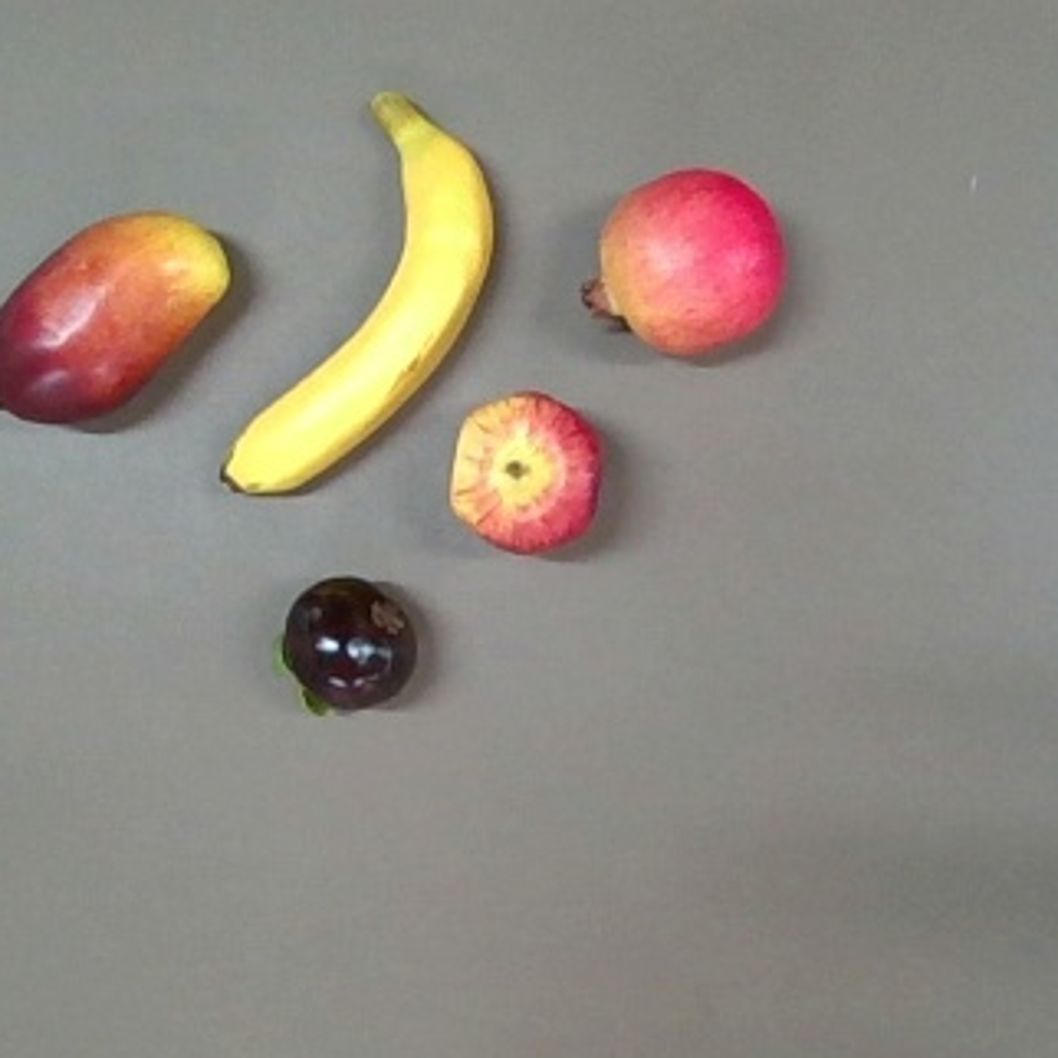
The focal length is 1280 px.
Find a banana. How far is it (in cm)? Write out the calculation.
Position in the image: (409, 333)
Edge pixels: (311, 481), (451, 137)
Span in pixels = √((451 − 311)² + (481 − 137)²) = 371 px
Real span ≈ 16.4 cm
Distance = focal length × real span / span in pixels = 1280 × 16.4 / 371 = 56.6 cm
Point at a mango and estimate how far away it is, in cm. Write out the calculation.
Position in the image: (110, 307)
Edge pixels: (7, 409), (193, 223)
Span in pixels = √((193 − 7)² + (409 − 223)²) = 263 px
Real span ≈ 11.7 cm
Distance = focal length × real span / span in pixels = 1280 × 11.7 / 263 = 56.9 cm
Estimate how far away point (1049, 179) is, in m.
0.574
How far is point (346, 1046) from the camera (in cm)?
63.6
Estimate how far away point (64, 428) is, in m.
0.606
